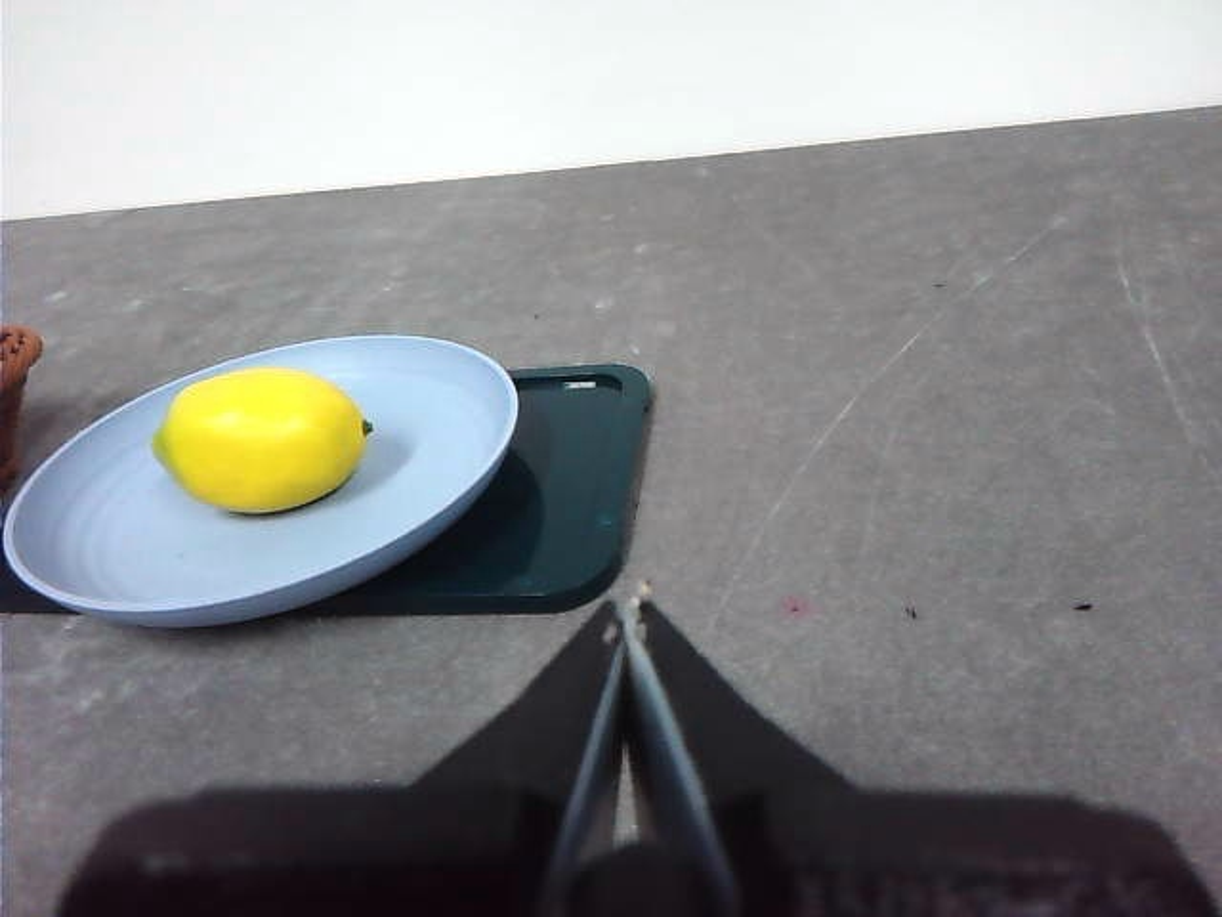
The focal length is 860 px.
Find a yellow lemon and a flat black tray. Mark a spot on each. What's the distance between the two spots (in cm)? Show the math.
Yellow lemon: at (258, 442), depth ≈ 32.4 cm
Flat black tray: at (556, 507), depth ≈ 34.2 cm
Difference across the image ≈ 11.3 cm
Depth difference = 34.2 − 32.4 = 1.8 cm
Distance = √(difference across the image² + depth difference²) = √(11.3² + 1.8²) = 11.4 cm
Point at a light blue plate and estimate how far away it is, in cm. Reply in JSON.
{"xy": [115, 543], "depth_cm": 34.2}
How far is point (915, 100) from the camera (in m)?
0.686
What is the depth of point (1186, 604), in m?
0.269
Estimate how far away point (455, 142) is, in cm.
73.1
